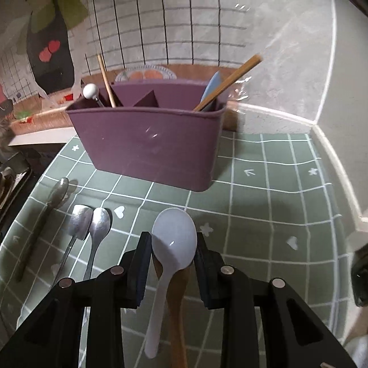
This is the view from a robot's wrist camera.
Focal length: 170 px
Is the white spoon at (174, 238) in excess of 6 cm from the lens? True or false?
True
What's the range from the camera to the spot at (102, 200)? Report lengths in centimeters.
20.2 cm
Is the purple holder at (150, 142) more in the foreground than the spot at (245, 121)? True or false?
True
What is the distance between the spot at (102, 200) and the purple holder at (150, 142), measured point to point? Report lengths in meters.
0.098 m
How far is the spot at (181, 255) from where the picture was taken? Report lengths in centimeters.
9.9 cm
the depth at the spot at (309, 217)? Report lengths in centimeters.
16.7 cm
